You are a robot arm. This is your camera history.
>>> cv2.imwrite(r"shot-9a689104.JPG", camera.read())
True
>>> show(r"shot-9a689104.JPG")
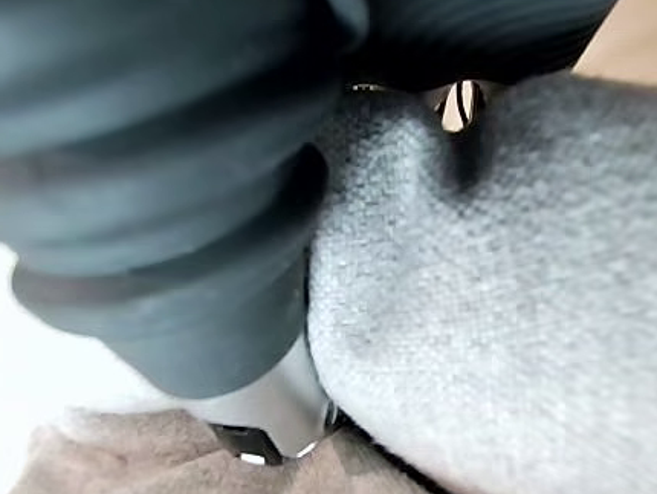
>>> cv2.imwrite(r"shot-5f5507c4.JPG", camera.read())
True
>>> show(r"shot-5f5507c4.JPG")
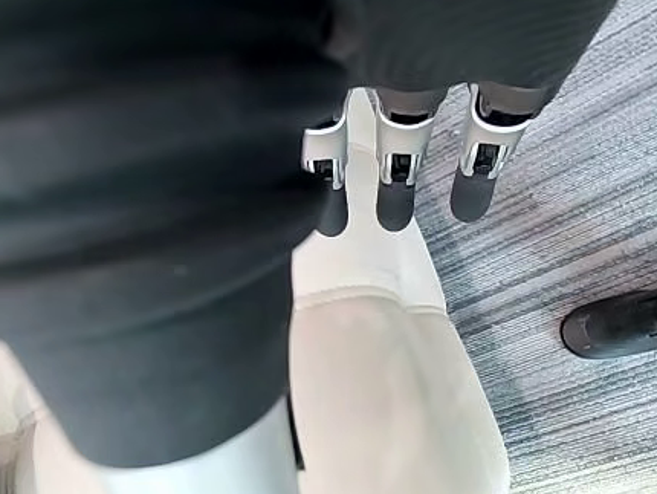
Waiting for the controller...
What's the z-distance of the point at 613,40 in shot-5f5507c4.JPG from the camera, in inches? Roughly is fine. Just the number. 21
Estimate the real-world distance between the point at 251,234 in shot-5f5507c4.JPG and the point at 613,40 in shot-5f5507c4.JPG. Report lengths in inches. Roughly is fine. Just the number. 25
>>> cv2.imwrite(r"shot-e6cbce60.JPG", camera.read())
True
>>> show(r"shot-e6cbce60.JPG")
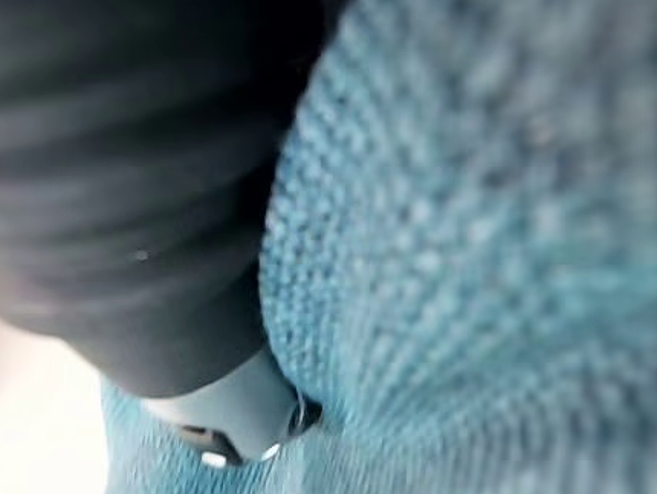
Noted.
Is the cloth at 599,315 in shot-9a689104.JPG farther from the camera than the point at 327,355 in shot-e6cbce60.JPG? no
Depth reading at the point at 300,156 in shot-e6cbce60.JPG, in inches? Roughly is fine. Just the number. 3
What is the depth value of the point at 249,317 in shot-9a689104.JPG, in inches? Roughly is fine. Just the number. 3
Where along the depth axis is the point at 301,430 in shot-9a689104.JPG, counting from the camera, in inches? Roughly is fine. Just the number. 4
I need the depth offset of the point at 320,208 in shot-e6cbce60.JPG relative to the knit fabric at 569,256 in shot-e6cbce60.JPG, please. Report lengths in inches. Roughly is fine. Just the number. 1
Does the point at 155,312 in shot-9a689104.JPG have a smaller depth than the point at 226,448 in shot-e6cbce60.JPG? yes
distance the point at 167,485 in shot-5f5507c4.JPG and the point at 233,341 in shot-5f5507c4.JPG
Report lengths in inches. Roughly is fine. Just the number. 1
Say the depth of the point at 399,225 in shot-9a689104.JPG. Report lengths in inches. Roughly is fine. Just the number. 3
